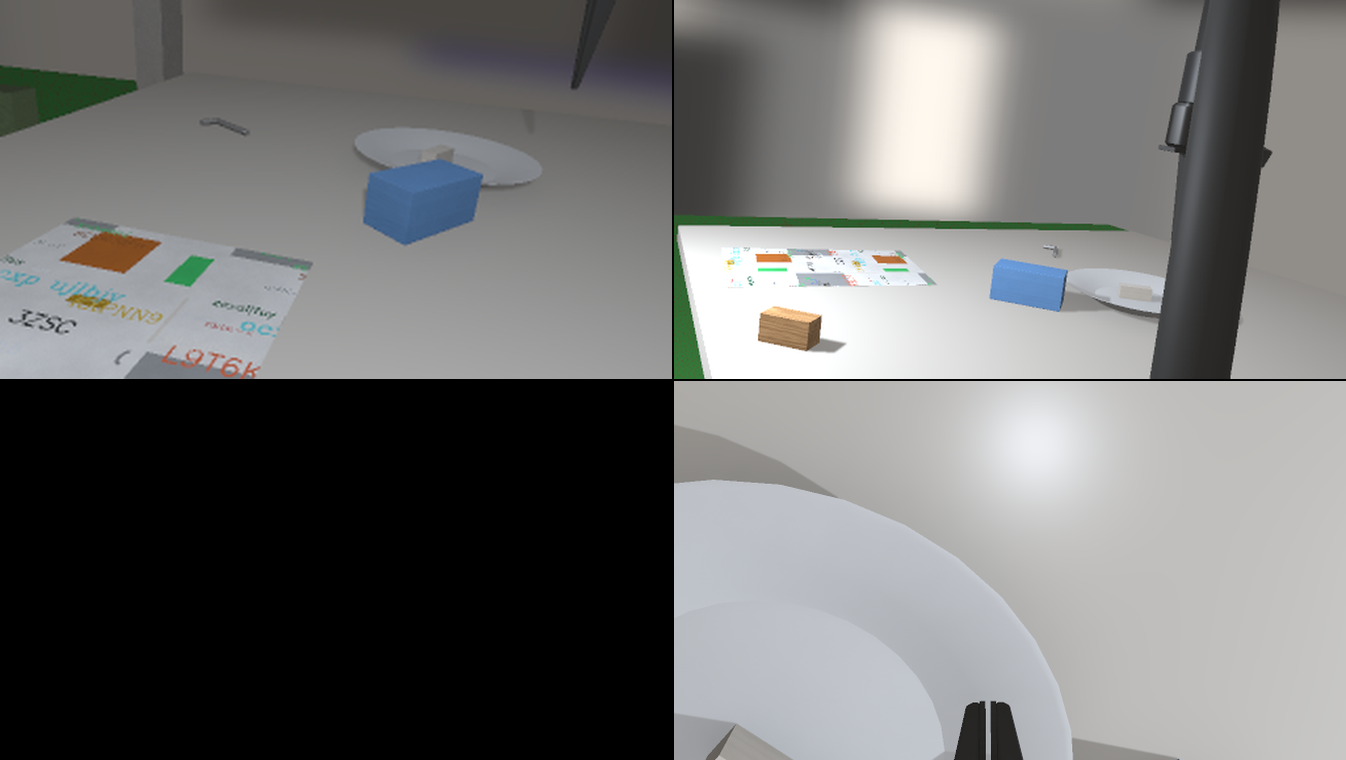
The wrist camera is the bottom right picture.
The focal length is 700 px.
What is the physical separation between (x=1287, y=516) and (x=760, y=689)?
0.214 m

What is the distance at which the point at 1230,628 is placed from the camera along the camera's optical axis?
0.916 feet

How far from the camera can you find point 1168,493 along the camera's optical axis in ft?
0.841

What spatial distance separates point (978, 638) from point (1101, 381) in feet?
0.333

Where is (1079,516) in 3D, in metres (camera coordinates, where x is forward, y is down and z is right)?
(0.258, -0.020, 0.026)

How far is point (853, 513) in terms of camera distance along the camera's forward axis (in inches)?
9.07

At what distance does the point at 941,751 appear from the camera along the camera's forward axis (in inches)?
11.44

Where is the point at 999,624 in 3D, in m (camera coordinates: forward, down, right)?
(0.251, 0.019, -0.004)

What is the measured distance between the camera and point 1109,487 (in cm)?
25.4

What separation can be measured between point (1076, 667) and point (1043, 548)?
0.174ft

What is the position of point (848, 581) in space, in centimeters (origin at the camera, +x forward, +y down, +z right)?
(25.3, 0.4, -5.8)

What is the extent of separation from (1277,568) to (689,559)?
0.715 feet

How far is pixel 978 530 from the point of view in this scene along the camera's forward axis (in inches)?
10.17

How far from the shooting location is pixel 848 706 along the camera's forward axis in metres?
0.280

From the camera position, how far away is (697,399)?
0.774ft

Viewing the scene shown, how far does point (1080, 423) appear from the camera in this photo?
245 mm
